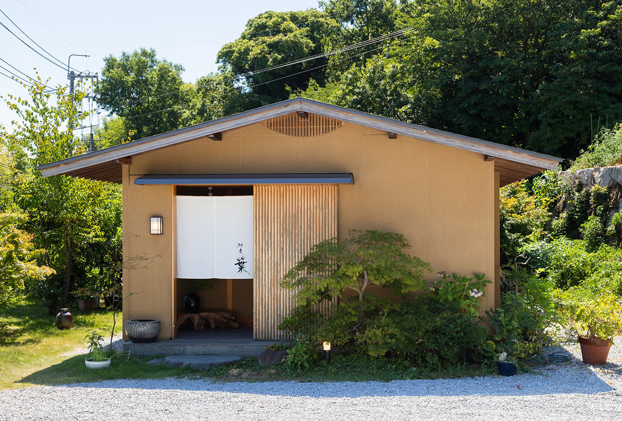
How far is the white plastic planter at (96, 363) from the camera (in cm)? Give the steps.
Endpoints: (85, 363), (110, 363)
Actual span ≈ 33.7 cm
Span in pixels = 110 - 85 = 25 px
Focal length ≈ 540 px
Distance from the camera = focal length × actual span / span in pixels = 540 × 33.7 / 25 = 727.9 cm
